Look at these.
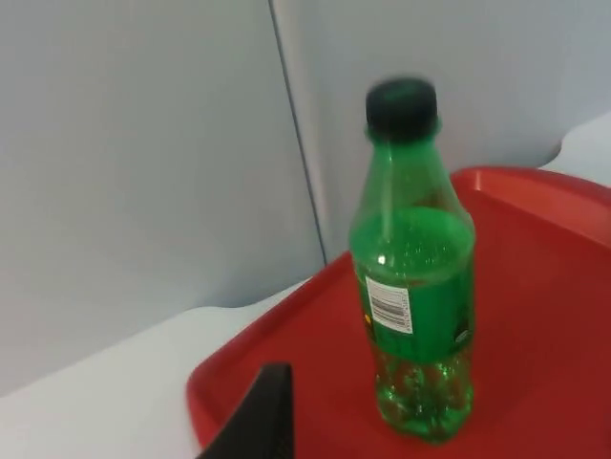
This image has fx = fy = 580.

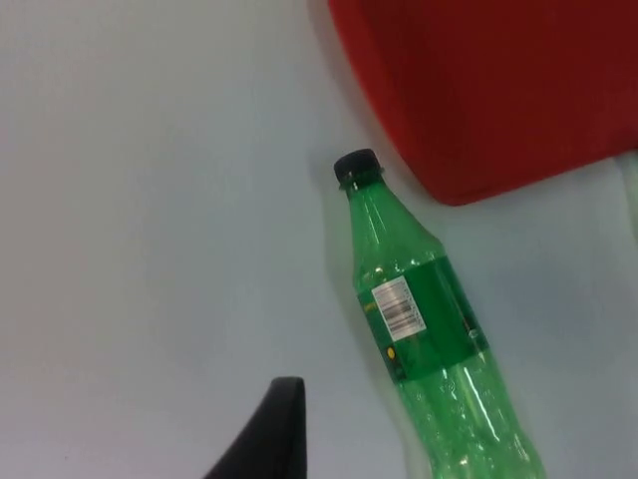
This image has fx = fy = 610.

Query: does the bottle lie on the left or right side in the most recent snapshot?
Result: right
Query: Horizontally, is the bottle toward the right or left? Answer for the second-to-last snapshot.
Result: right
